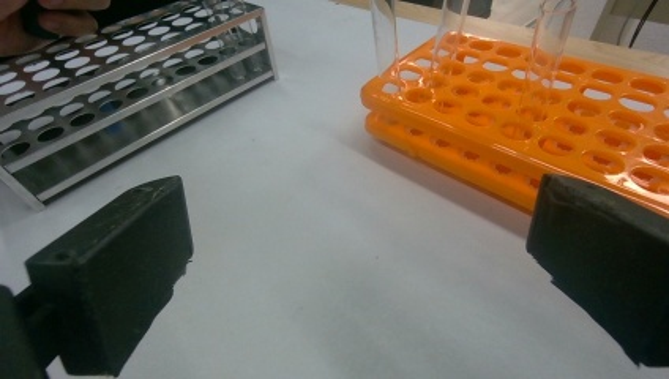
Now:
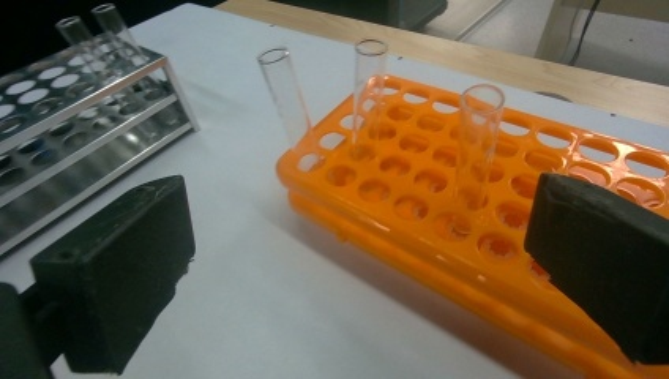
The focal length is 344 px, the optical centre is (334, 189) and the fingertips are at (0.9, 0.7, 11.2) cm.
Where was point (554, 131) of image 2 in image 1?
[607, 75]
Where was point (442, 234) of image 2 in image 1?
[508, 136]
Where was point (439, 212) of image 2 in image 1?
[504, 122]
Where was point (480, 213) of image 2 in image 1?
[540, 124]
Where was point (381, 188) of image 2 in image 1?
[453, 106]
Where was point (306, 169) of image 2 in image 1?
[389, 92]
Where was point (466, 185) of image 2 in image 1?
[528, 105]
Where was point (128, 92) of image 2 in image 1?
[228, 37]
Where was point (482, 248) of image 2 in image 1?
[543, 146]
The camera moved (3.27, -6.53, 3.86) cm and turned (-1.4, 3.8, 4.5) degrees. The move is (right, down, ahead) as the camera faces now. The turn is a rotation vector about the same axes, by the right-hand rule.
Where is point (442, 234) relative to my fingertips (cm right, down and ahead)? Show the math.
Match in image 1: (508, 136)
Lens distortion: small
Without the rotation = (508, 136) rotated by (1.4, -3.8, -4.5) degrees = (476, 117)
Disparity in y = 117 - 234 = -117 px
Pixels from centre = 117 - 189 = -72 px
Depth = (focal length × move down - pixels from centre × move ahead) / disparity = (344 × (-6.53) - (-72) × 3.86) / (-117) = (-2246.32 - (-277.92)) / (-117) = -1968.4 / (-117) = 16.8 cm
Right of the camera = (x - centre x) × depth / focal length = (442 - 334) × 16.8 / 344 = 5.3 cm
Down from the camera = (y - centre y) × depth / focal length = (234 - 189) × 16.8 / 344 = 2.2 cm
Offset = (right, down, depth) - fingertips = (5.3, 2.2, 16.8) - (0.9, 0.7, 11.2) = (4.4, 1.5, 5.6) cm
Between the fingers? no
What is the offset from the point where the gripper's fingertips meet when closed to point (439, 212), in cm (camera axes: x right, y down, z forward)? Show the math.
Match in image 1: (504, 122)
Lens distortion: small
Without the rotation = (504, 122) rotated by (1.4, -3.8, -4.5) degrees = (471, 103)
Disparity in y = 103 - 212 = -109 px
Pixels from centre = 103 - 189 = -86 px
Depth = (focal length × move down - pixels from centre × move ahead) / disparity = (344 × (-6.53) - (-86) × 3.86) / (-109) = (-2246.32 - (-331.96)) / (-109) = -1914.36 / (-109) = 17.6 cm
Right of the camera = (x - centre x) × depth / focal length = (439 - 334) × 17.6 / 344 = 5.4 cm
Down from the camera = (y - centre y) × depth / focal length = (212 - 189) × 17.6 / 344 = 1.2 cm
Offset = (right, down, depth) - fingertips = (5.4, 1.2, 17.6) - (0.9, 0.7, 11.2) = (4.5, 0.5, 6.4) cm
Between the fingers? no
